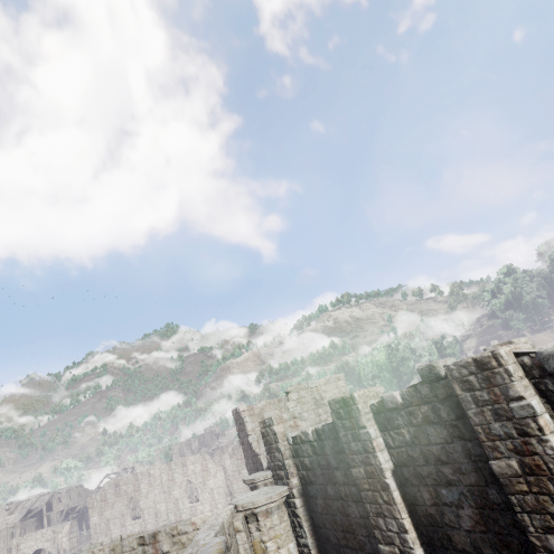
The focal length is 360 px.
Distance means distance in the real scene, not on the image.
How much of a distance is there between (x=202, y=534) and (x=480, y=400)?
8059 mm

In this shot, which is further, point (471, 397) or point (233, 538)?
point (233, 538)

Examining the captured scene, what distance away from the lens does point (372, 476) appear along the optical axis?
9975mm

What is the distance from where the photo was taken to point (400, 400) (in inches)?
379

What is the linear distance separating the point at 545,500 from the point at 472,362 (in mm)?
2667

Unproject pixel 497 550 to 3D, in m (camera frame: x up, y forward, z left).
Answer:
(-5.94, 7.76, -4.71)

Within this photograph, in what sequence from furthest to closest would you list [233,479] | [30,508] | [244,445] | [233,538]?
[30,508] > [233,479] > [244,445] > [233,538]

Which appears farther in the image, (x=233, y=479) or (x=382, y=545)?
(x=233, y=479)

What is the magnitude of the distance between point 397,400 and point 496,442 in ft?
8.41

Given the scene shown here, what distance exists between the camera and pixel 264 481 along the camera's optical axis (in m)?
18.9

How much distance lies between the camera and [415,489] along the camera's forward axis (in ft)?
30.6

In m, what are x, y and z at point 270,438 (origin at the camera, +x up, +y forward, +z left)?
(-6.68, 14.29, 0.33)

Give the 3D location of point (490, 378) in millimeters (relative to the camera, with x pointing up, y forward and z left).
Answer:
(-2122, 7501, -4298)

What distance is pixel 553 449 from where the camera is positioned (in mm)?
6657

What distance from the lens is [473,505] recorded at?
321 inches

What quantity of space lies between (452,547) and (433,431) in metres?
2.72

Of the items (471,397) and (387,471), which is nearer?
(471,397)

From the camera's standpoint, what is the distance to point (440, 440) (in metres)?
8.78

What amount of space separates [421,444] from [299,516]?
21.3 feet

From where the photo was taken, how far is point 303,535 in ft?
41.4

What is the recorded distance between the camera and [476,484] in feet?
26.6

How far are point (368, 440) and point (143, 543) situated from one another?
8.64 m

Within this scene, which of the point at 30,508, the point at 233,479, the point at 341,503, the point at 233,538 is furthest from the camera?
the point at 30,508
